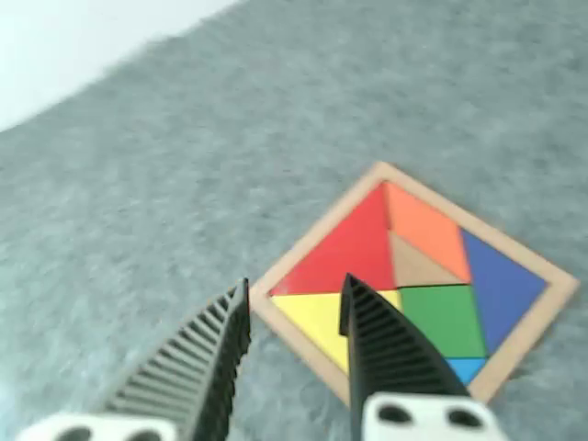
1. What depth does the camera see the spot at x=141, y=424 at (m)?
Maybe 0.070m.
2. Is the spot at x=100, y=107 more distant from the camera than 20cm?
yep
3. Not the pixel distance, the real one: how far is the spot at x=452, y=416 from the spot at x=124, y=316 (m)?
Just about 0.193m.
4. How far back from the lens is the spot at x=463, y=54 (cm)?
Roughly 24.2cm from the viewpoint.
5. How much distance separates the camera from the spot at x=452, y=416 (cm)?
The depth is 7.3cm.
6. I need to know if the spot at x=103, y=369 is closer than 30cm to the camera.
yep
